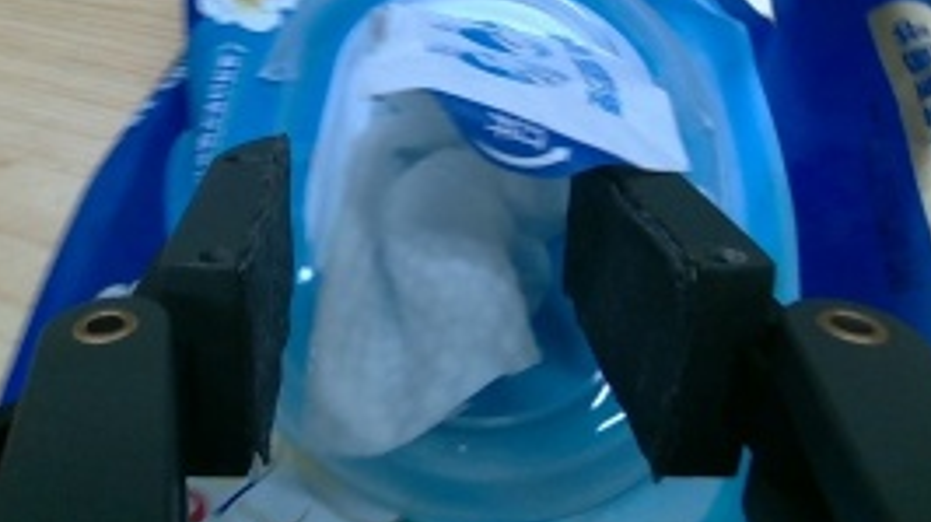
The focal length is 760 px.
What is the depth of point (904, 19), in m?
0.12
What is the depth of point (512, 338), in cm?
10.1
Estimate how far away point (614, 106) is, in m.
0.10
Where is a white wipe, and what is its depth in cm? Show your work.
Position in the image: (435, 264)
Edge pixels: (411, 440), (457, 135)
Size in pixels = √((457 − 411)² + (440 − 135)²) = 308 px
Actual size ≈ 4.5 cm
Depth = focal length × actual size ÷ size in pixels = 760 × 4.5 ÷ 308 = 11.1 cm
